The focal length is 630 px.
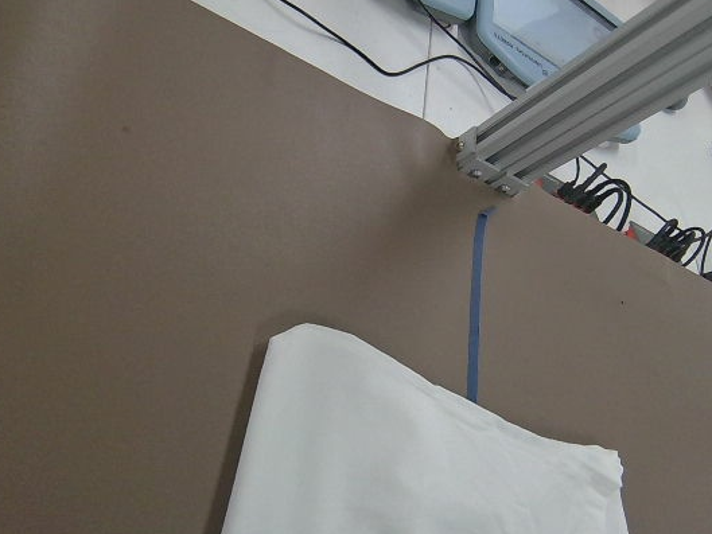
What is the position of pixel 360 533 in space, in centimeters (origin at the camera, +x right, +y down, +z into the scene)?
(0.2, 15.8, 36.8)

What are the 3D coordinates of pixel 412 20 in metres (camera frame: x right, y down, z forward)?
(0.065, -0.281, 0.721)

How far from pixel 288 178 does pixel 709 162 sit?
89.4 cm

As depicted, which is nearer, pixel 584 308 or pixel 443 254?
pixel 443 254

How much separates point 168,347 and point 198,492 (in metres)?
0.079

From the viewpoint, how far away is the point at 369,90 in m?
0.649

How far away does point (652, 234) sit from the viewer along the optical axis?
2.701 feet

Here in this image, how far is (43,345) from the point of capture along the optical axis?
31.1 cm

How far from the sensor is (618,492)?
1.644 ft

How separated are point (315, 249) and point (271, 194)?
0.046 m

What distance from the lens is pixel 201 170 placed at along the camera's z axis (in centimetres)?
39.2

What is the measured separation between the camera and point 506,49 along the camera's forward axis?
75.2 cm

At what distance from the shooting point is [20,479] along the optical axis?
28.8 centimetres

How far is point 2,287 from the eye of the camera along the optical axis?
31.0cm

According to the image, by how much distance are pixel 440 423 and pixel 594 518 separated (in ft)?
0.531

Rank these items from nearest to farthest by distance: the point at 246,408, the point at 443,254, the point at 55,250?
1. the point at 55,250
2. the point at 246,408
3. the point at 443,254

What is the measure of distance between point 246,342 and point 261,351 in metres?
0.011

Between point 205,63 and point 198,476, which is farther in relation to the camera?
point 205,63

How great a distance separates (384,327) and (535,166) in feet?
0.621

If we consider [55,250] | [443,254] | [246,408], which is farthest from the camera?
[443,254]

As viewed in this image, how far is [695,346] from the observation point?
641mm

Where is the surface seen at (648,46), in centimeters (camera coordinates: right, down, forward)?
(18.1, -13.7, 38.6)

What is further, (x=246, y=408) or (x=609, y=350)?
(x=609, y=350)
